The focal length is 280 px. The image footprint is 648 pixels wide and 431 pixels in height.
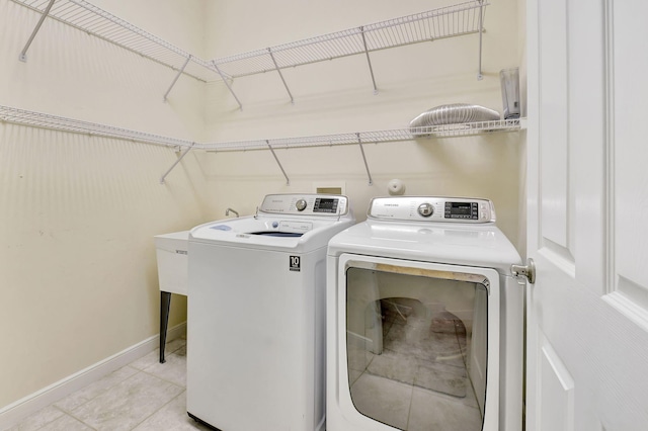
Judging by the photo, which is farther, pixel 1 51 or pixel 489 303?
pixel 1 51

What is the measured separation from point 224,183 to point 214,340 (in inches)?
58.6

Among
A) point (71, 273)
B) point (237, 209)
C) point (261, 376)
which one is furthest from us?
point (237, 209)

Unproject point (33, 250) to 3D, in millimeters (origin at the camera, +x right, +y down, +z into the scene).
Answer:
(-1566, 189, 1488)

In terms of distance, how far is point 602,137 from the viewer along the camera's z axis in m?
0.39

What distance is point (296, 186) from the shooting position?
7.16ft

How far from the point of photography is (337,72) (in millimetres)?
2045

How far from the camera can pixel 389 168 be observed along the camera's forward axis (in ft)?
6.21

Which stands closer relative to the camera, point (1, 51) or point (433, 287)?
point (433, 287)

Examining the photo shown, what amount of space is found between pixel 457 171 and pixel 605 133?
1.42m

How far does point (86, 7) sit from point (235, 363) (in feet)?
6.09

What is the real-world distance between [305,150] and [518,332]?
1715mm

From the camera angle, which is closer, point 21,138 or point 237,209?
point 21,138

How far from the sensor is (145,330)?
203 cm

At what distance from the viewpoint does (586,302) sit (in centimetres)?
44

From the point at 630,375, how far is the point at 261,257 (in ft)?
3.59

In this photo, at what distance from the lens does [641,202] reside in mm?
321

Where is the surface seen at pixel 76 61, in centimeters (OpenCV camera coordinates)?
(-149, -93, 166)

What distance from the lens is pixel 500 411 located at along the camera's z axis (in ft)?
2.99

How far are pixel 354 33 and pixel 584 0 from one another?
1.41m

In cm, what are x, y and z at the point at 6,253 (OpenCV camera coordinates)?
(-161, 19, 140)

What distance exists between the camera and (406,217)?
1490 millimetres

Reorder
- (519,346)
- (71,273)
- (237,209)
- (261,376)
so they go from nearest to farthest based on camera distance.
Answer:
(519,346) → (261,376) → (71,273) → (237,209)
